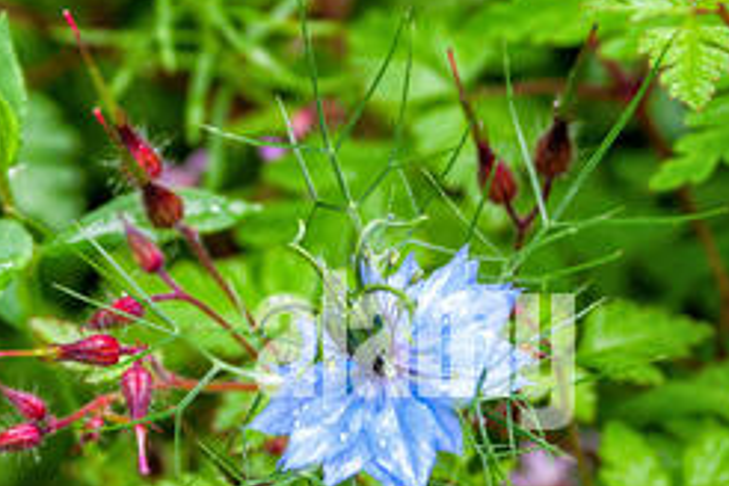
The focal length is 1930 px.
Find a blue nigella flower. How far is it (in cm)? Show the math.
Pixel: (395, 374)
Edges: (283, 466), (508, 285)
Span in the image = √((508 − 283)² + (466 − 285)²) = 289 px
Actual span ≈ 3.5 cm
Distance from the camera = focal length × actual span ÷ span in the image = 1930 × 3.5 ÷ 289 = 23.4 cm
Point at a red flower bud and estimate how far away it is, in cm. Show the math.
Pixel: (137, 407)
Edges: (134, 363), (143, 472)
Span in the image = √((143 − 134)² + (472 − 363)²) = 109 px
Actual span ≈ 1.3 cm
Distance from the camera = focal length × actual span ÷ span in the image = 1930 × 1.3 ÷ 109 = 23.0 cm
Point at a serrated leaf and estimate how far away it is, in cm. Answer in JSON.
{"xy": [1, 93], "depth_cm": 26.7}
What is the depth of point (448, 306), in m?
0.24
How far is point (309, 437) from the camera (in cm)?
23.1
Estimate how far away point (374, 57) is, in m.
0.33
